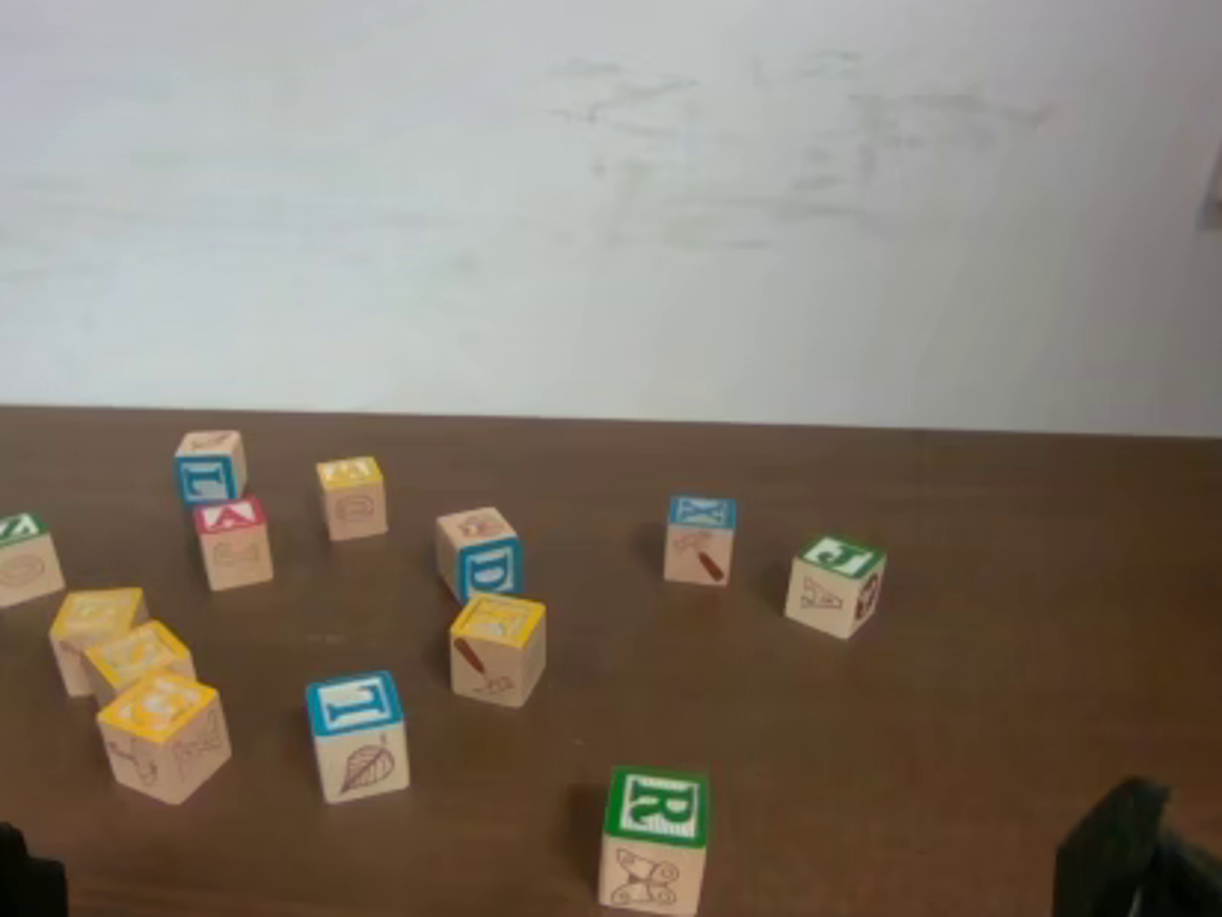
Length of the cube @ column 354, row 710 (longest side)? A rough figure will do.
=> Roughly 41 millimeters
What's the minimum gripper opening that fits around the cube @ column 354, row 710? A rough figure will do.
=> Roughly 29 millimeters
